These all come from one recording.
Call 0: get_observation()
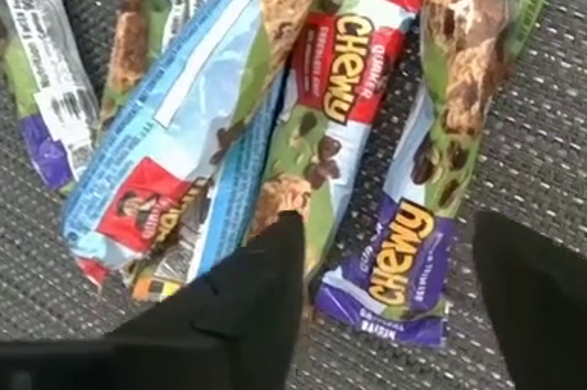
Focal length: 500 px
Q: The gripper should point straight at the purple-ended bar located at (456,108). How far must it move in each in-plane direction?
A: Right: 17mm, up: 20mm.
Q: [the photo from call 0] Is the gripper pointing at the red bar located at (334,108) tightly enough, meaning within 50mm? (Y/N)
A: Y.
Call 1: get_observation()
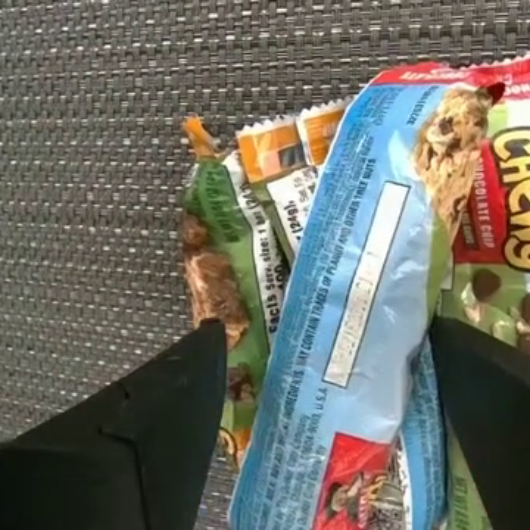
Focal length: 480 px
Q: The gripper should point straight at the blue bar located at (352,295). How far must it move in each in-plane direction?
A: Right: 1mm, up: 13mm.
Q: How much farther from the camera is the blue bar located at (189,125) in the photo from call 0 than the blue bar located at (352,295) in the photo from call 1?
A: 42mm.
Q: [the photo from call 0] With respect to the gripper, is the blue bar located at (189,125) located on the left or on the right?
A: Left.
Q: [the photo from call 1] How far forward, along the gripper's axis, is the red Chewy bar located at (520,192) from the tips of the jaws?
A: Approx. 12mm.
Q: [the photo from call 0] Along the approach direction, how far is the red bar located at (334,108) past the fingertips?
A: Approx. 52mm.
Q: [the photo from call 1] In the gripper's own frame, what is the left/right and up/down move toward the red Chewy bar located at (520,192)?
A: Right: 41mm, up: 32mm.
